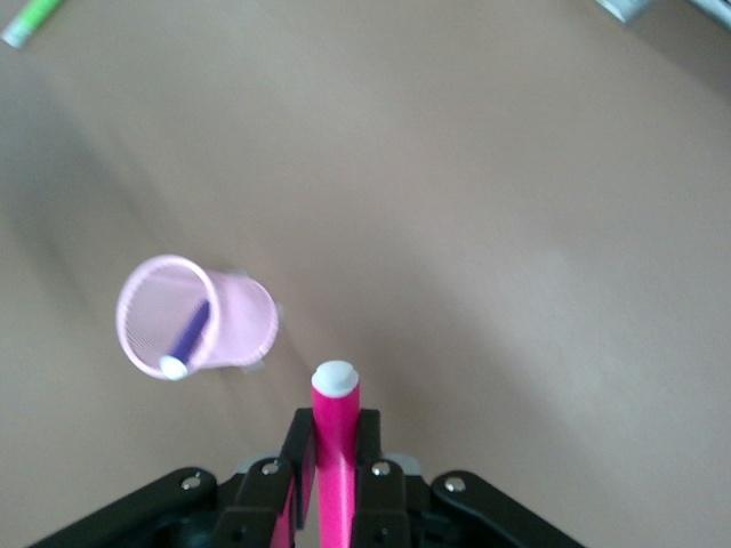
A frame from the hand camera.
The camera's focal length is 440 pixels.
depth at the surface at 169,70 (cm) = 48.0
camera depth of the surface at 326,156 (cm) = 41.5
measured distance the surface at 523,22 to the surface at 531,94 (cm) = 6.7
